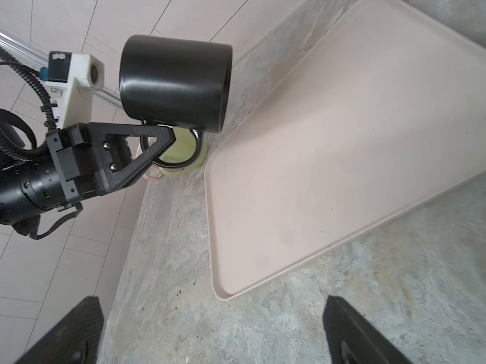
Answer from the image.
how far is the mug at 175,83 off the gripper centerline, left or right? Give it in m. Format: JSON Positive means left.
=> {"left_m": 0.030}
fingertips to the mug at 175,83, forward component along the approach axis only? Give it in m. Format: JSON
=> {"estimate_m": 0.184}
